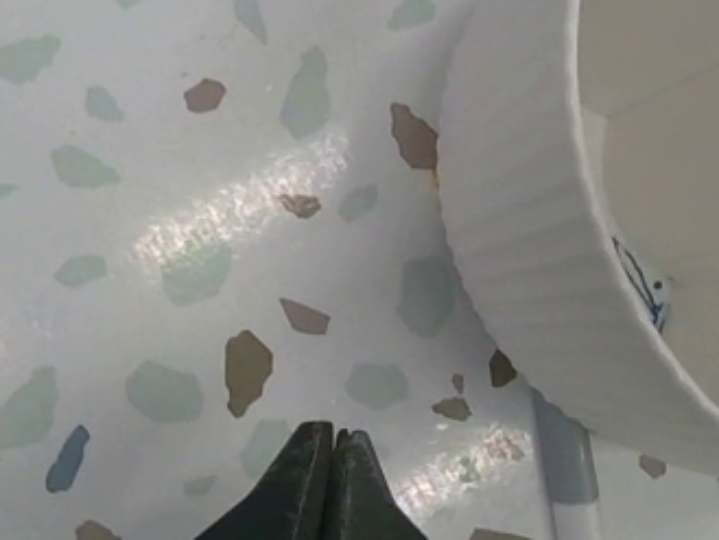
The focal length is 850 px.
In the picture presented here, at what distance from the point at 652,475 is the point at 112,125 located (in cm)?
16.8

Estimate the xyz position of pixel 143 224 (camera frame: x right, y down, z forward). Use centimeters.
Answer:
(-5.2, -1.1, 20.6)

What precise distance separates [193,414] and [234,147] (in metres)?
0.066

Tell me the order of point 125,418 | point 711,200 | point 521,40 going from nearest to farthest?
1. point 521,40
2. point 711,200
3. point 125,418

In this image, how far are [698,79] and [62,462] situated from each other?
161mm

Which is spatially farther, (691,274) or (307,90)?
(307,90)

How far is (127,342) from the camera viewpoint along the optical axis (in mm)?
203

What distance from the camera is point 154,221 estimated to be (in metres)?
0.207

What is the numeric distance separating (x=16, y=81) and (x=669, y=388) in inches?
6.31

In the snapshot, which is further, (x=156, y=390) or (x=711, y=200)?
(x=156, y=390)

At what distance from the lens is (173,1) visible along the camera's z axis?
0.213 metres

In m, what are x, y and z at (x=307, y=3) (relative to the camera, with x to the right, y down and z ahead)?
(-0.013, -0.068, 0.220)

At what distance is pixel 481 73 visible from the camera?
0.537 ft

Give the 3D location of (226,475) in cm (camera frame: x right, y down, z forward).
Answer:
(-3.2, 5.0, 20.5)

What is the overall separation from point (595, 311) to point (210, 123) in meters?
0.114

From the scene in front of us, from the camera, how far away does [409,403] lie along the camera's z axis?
21.6 centimetres

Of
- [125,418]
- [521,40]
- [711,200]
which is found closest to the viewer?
[521,40]

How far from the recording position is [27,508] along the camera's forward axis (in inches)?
7.67

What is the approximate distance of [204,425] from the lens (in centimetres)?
20.5

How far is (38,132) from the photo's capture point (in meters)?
0.203

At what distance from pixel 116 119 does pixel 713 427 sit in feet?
0.491

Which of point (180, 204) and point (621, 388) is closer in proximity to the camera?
point (621, 388)

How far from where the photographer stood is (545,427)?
0.222 meters
